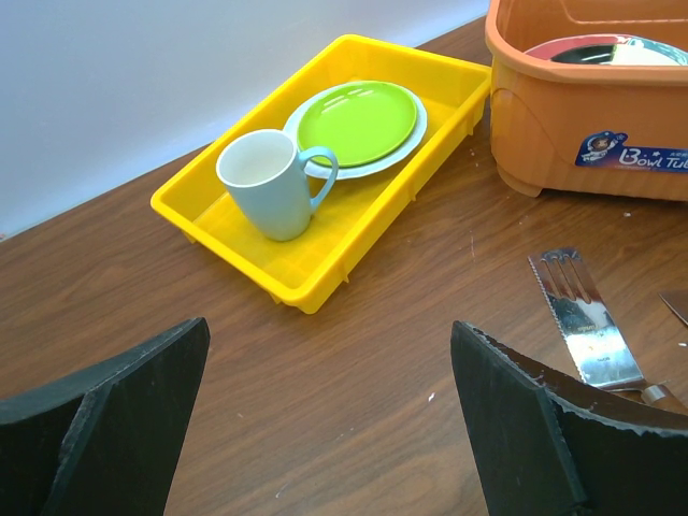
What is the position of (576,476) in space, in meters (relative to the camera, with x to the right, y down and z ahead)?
(0.037, 0.035, 0.068)

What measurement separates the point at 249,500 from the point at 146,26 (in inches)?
21.31

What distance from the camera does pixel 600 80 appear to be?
30.4 centimetres

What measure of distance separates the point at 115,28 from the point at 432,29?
473mm

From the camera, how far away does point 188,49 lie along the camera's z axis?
21.63 inches

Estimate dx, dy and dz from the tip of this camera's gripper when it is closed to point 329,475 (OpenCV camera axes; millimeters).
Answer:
(-9, 150, 191)

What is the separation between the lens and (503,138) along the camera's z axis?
414mm

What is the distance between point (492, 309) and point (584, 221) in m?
0.140

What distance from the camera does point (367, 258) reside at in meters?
0.451

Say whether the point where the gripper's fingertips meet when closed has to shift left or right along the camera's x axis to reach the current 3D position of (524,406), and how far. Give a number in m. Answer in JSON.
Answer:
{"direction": "right", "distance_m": 0.045}

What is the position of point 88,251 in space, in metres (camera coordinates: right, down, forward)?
(-0.339, -0.014, 0.536)

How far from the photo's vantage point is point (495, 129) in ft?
1.388

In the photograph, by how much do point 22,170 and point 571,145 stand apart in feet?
2.195

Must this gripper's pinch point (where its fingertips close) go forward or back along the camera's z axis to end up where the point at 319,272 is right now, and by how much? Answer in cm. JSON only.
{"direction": "forward", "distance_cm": 23.3}

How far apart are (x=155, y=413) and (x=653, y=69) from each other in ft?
1.199

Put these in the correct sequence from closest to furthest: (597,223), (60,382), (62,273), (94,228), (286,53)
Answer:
(60,382), (597,223), (62,273), (94,228), (286,53)

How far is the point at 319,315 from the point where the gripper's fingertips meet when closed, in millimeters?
278

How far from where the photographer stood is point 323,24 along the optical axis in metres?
0.606

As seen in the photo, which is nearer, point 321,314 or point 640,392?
point 640,392

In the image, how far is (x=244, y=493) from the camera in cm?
34.3

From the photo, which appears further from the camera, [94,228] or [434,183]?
[94,228]

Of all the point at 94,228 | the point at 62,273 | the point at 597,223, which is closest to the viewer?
the point at 597,223

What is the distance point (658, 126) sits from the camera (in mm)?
328

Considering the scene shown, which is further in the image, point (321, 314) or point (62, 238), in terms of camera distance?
point (62, 238)

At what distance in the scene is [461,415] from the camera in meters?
0.347

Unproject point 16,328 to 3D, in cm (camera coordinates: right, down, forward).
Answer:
(-39.2, 7.9, 48.6)

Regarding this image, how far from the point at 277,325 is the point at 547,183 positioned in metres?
0.308
